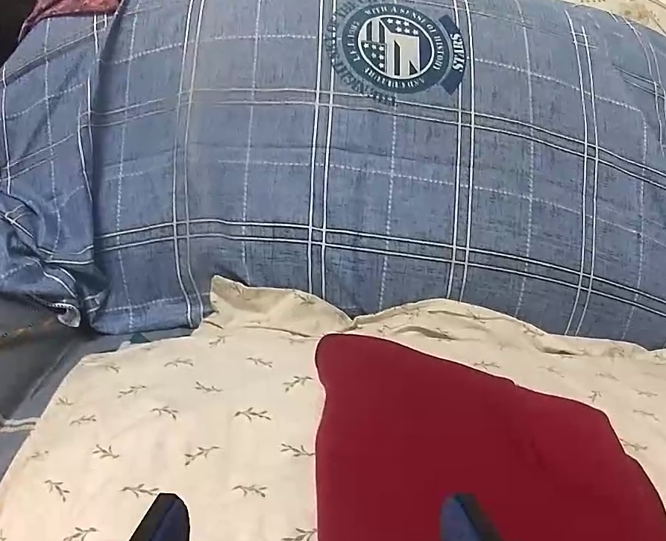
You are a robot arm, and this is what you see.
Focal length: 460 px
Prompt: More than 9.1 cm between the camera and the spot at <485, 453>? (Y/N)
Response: Y

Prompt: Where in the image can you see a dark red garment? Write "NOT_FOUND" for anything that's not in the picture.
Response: <414, 479>

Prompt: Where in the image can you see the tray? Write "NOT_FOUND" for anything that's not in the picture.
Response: NOT_FOUND

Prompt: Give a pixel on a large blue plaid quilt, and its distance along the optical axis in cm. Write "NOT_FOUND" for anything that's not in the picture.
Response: <383, 169>, 48.0 cm

